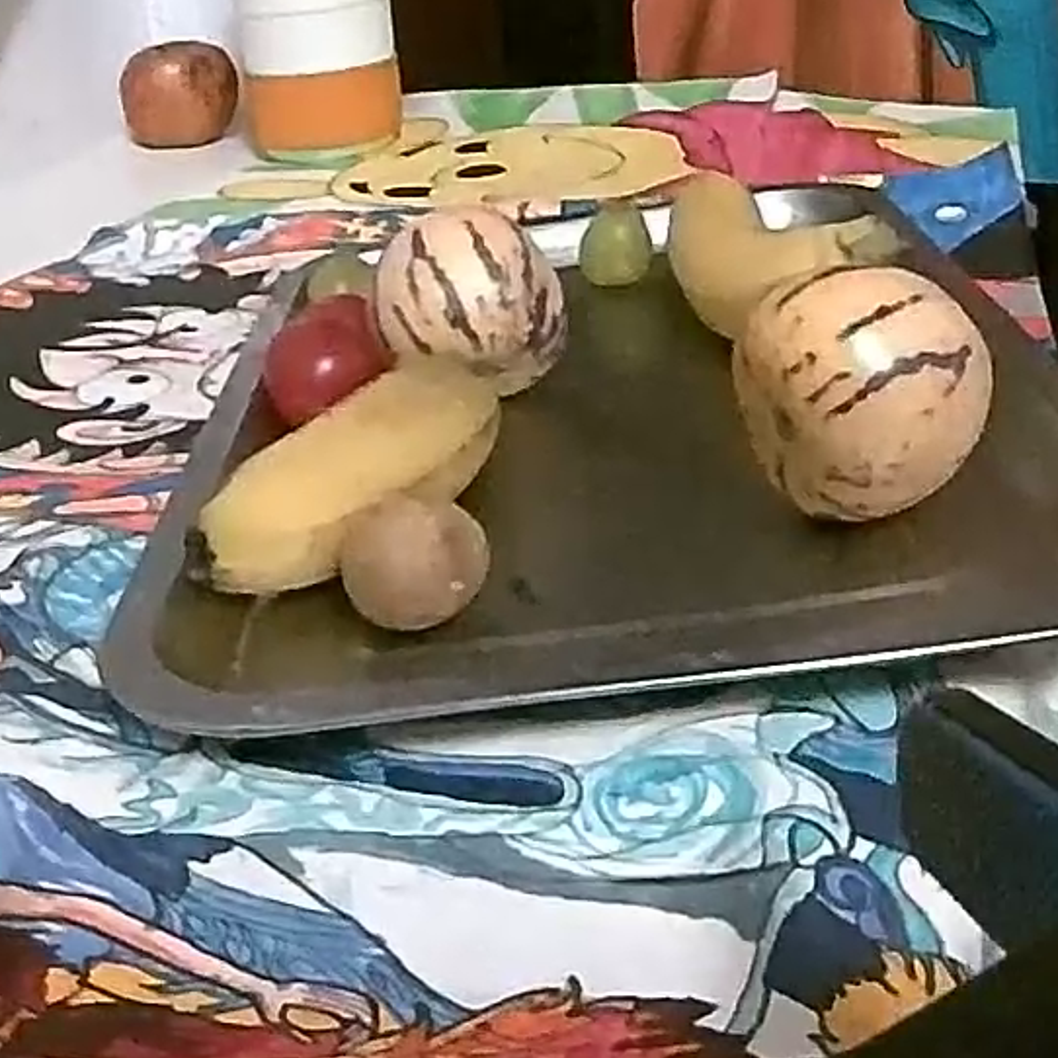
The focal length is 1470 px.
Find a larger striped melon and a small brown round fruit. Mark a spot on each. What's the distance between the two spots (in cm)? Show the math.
Larger striped melon: at (863, 387), depth ≈ 26.7 cm
Small brown round fruit: at (414, 563), depth ≈ 26.9 cm
Offset in the image plane ≈ 9.0 cm
Depth offset = 26.9 - 26.7 = 0.2 cm
Distance = √(offset in the image plane² + depth offset²) = √(9.0² + 0.2²) = 9.0 cm
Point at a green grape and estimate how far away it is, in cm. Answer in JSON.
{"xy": [615, 246], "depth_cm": 45.8}
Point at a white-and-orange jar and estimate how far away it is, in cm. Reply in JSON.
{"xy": [317, 61], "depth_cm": 71.5}
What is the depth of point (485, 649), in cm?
26.8
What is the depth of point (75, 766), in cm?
24.0
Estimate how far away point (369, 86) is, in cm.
72.6
